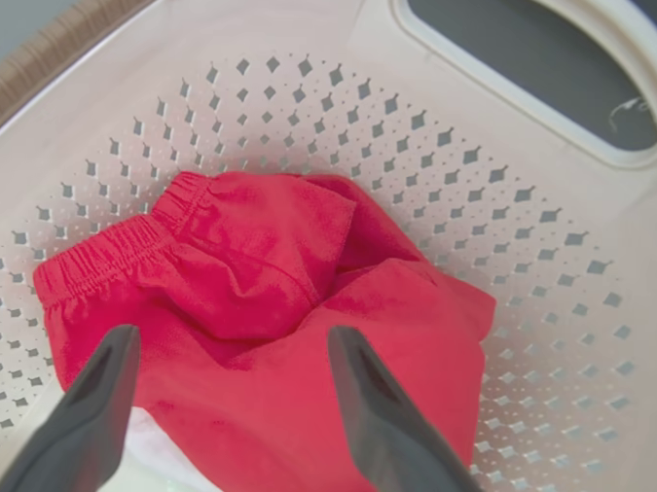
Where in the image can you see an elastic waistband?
(107, 258)

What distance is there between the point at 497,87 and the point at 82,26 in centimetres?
12.9

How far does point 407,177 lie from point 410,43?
0.174 ft

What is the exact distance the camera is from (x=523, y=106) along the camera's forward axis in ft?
0.525

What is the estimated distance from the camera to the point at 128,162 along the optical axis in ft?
0.637

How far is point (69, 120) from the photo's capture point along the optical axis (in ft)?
0.516

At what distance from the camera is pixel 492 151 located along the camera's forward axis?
0.572 ft

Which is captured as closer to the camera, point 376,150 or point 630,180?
point 630,180

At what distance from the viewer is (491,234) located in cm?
19.2

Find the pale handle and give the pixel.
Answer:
(547,14)

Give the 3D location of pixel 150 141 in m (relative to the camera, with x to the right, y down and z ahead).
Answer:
(-0.075, -0.045, 0.195)

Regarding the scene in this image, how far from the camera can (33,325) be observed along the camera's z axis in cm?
20.4

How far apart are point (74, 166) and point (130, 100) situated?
34mm

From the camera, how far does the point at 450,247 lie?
207 millimetres

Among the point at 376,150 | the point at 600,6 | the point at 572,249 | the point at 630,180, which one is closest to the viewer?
the point at 600,6

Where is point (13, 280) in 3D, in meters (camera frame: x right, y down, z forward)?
(-0.129, 0.014, 0.178)

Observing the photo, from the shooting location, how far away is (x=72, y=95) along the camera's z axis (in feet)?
0.494

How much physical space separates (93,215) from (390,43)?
136 mm

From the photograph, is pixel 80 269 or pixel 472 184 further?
pixel 472 184
